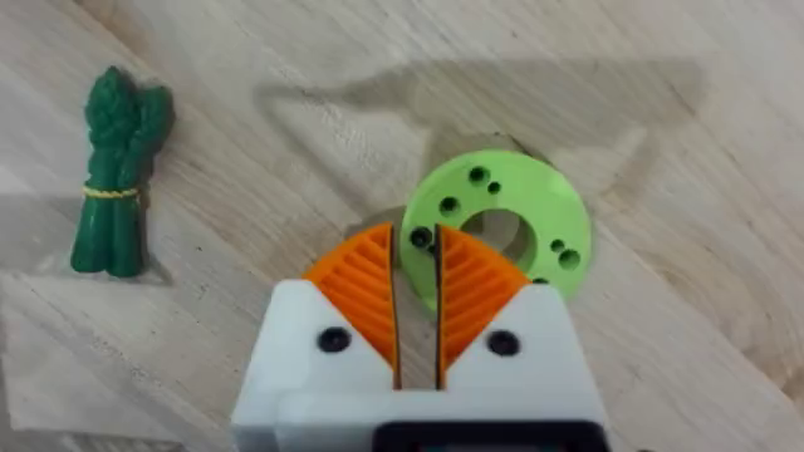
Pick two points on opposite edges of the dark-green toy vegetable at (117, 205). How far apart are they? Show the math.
True size ≈ 9.5 cm
Edge pixels: (109, 274), (133, 81)
Size in pixels = √((133 − 109)² + (274 − 81)²) = 194 px
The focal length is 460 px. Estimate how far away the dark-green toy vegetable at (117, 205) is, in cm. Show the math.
Depth = focal length × true size ÷ size in pixels = 460 × 9.5 ÷ 194 = 22.5 cm
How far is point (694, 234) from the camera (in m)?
0.230
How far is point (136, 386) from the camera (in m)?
0.258
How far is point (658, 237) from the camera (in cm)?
23.1
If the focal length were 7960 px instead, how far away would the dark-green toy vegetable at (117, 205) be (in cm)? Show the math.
Depth = focal length × true size ÷ size in pixels = 7960 × 9.5 ÷ 194 = 389.8 cm
